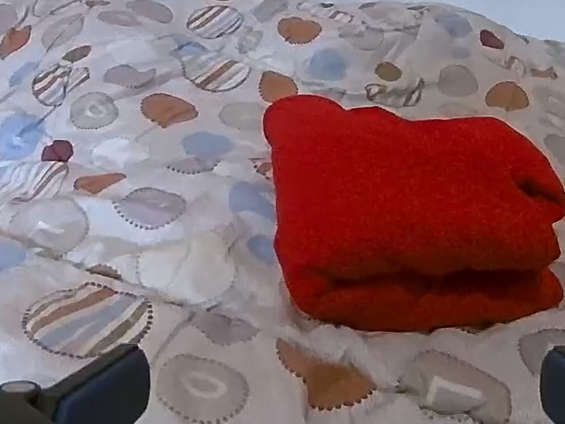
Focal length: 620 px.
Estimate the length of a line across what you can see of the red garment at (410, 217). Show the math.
True span ≈ 17.3 cm
Edge pixels: (275, 209), (555, 227)
Span in pixels = √((555 − 275)² + (227 − 209)²) = 281 px
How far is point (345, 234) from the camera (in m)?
0.33
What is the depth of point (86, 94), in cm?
59.0
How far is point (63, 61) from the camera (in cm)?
63.8
